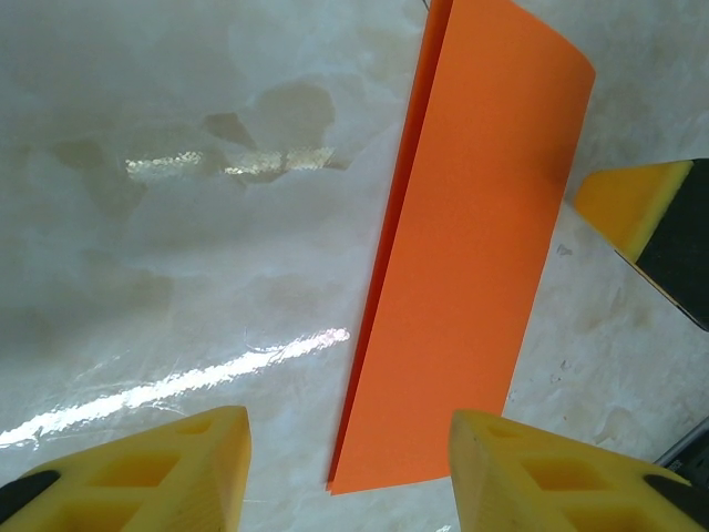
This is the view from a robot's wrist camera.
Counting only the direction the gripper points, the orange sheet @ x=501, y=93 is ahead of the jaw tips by 11.6 centimeters.
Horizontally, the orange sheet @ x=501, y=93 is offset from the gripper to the right.
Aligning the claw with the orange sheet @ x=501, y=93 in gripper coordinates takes 5.9 centimeters right and 5.9 centimeters up.
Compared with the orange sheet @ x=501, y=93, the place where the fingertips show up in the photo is lower.
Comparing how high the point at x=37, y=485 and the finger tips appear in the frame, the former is lower.
